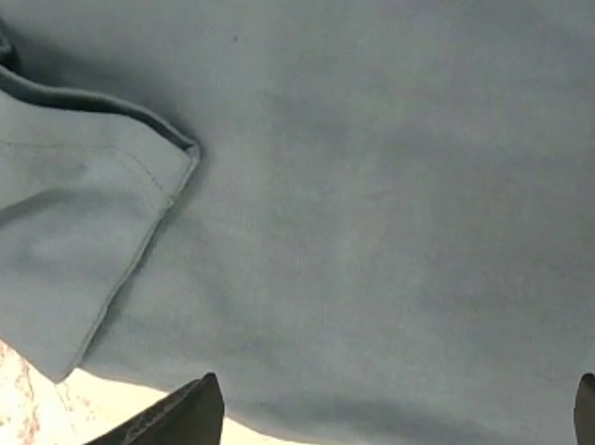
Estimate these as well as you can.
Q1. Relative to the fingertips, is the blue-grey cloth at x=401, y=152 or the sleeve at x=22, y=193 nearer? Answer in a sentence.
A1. When the blue-grey cloth at x=401, y=152 and the sleeve at x=22, y=193 are compared by distance to the fingertips, the closer is the blue-grey cloth.

